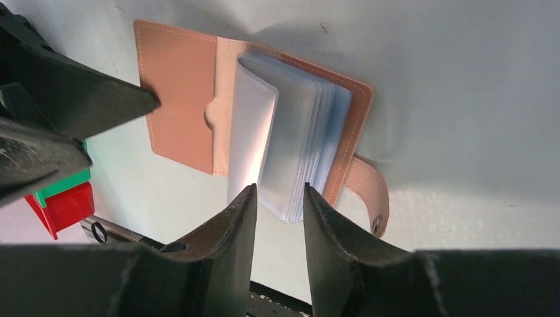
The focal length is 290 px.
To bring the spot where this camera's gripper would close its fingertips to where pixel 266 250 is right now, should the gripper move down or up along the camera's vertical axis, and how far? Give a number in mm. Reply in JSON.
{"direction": "down", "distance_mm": 65}

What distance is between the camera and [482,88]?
0.114 meters

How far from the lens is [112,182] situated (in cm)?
44.2

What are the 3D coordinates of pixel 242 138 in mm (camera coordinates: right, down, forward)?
(-23, -12, 164)

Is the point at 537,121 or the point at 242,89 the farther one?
the point at 242,89

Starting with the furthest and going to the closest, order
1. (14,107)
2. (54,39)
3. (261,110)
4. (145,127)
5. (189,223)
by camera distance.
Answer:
(54,39), (189,223), (145,127), (14,107), (261,110)

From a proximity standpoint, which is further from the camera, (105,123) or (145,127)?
(145,127)

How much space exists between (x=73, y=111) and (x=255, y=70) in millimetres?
140

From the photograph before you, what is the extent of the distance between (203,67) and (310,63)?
70mm

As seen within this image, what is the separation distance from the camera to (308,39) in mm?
151

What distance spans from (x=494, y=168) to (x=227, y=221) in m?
0.115

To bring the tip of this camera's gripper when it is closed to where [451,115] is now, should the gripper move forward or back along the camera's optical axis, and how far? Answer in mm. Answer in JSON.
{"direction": "back", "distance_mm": 25}

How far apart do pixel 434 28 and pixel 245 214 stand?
106 mm

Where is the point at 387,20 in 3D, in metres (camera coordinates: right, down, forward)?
(0.046, -0.061, 0.125)

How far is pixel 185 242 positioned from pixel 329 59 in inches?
4.53

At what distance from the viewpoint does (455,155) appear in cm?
13.0

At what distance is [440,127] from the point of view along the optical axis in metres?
0.129

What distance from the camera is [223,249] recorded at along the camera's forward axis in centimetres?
6.9

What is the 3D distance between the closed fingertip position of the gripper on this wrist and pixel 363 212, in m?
0.059

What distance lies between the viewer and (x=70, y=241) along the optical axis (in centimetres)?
70.4

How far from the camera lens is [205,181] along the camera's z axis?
272mm

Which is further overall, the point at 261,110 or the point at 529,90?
the point at 261,110

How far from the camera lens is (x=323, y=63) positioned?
151 mm

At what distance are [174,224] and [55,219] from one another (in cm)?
30.9

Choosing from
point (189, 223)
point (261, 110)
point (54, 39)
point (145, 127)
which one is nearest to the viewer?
point (261, 110)

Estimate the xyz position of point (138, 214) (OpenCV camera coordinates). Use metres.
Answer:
(-0.218, 0.084, 0.428)

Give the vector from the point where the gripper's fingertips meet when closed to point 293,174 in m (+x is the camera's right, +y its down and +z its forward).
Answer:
(0.008, -0.008, 0.007)
